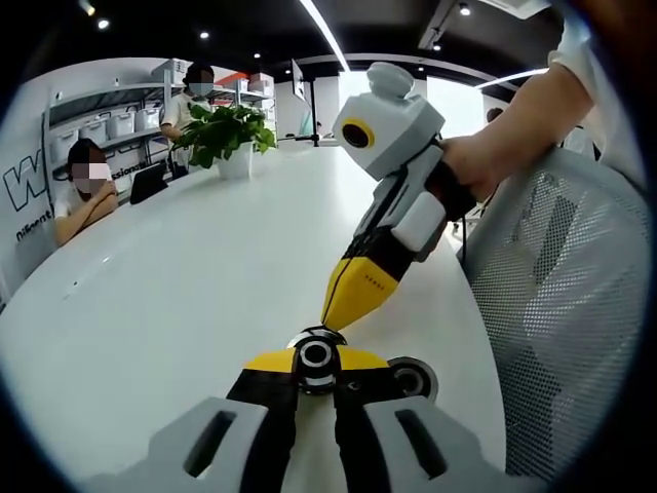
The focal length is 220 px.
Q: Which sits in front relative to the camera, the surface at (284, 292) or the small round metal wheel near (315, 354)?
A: small round metal wheel near (315, 354)
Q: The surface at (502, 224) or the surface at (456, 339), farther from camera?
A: surface at (502, 224)
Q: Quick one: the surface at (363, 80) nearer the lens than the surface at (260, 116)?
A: No.
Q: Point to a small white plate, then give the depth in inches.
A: Not in frame.
